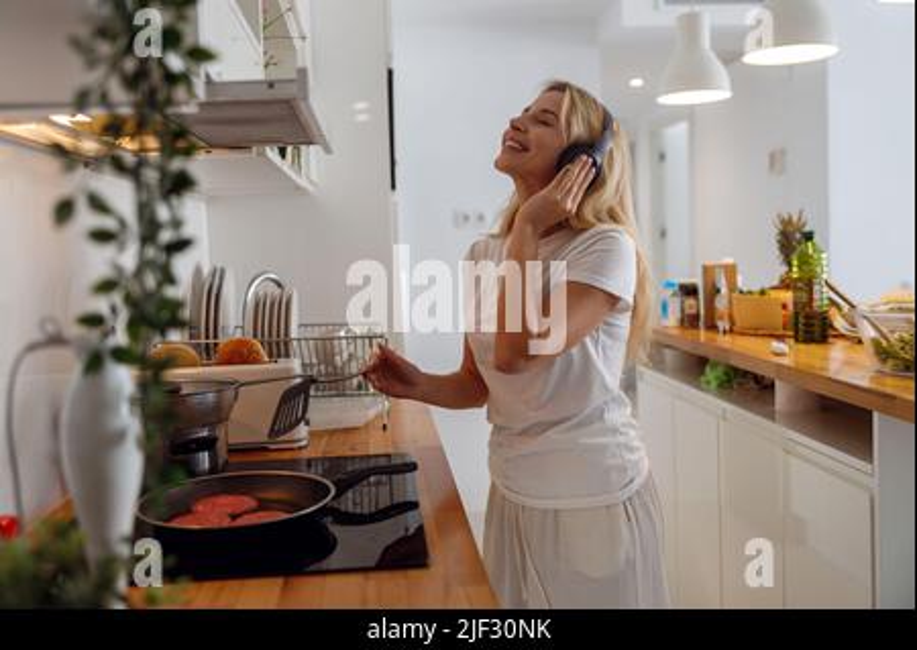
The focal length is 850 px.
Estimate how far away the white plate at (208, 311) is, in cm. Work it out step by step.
Opposite edges: (211, 268), (209, 356)
Physical span: about 14.4 cm
Apparent span = sqrt((211 - 209)^2 + (356 - 268)^2) = 88 px
Distance = focal length * physical span / apparent span = 850 * 14.4 / 88 = 139.1 cm
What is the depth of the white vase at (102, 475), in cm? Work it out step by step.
Opposite edges: (106, 361), (117, 557)
Physical span: about 10.2 cm
Apparent span = sqrt((117 - 106)^2 + (557 - 361)^2) = 196 px
Distance = focal length * physical span / apparent span = 850 * 10.2 / 196 = 44.2 cm
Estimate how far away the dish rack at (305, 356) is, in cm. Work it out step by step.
Opposite edges: (168, 377), (361, 375)
Physical span: about 32.3 cm
Apparent span = sqrt((361 - 168)^2 + (377 - 375)^2) = 193 px
Distance = focal length * physical span / apparent span = 850 * 32.3 / 193 = 142.3 cm
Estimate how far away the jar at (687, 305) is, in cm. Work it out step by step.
Opposite edges: (688, 281), (690, 328)
Physical span: about 13.2 cm
Apparent span = sqrt((690 - 688)^2 + (328 - 281)^2) = 47 px
Distance = focal length * physical span / apparent span = 850 * 13.2 / 47 = 238.7 cm
